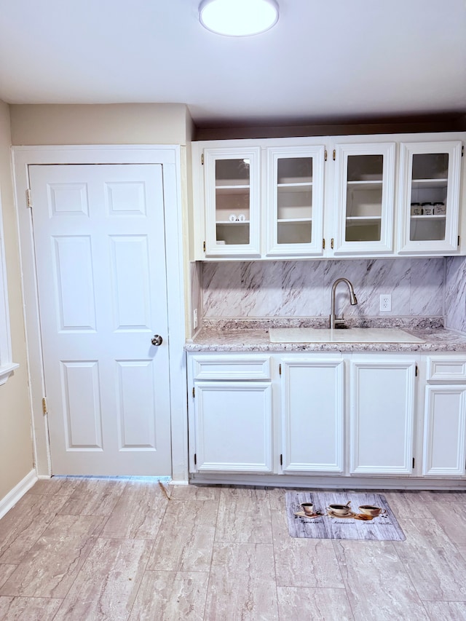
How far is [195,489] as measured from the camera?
7.96ft

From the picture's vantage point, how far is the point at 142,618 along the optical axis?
5.02 feet

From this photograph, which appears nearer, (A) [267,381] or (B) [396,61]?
(B) [396,61]

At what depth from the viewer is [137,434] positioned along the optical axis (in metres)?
2.48

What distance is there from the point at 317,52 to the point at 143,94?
96 cm

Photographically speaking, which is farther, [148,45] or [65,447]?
[65,447]

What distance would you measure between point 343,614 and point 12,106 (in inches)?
119

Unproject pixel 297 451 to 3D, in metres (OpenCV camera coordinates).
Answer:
(0.39, 0.86, 2.36)

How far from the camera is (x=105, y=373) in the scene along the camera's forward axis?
245 cm

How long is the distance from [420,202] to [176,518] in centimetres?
237

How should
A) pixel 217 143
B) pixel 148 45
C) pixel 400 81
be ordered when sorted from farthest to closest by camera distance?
pixel 217 143
pixel 400 81
pixel 148 45

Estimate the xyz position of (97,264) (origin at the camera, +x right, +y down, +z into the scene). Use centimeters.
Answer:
(-83, -28, 237)

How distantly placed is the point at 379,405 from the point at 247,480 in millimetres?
941

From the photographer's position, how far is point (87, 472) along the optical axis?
2535mm

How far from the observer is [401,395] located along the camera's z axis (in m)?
2.29

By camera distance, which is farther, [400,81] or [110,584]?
[400,81]

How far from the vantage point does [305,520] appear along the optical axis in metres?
2.11

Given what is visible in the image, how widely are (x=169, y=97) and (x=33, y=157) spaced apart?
2.88ft

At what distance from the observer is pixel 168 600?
1614 mm

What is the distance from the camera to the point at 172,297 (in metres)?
2.38

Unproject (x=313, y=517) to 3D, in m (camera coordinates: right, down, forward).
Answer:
(0.44, 1.14, 2.14)

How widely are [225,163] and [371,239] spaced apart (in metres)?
1.04

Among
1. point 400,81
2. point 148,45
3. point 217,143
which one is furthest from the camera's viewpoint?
point 217,143
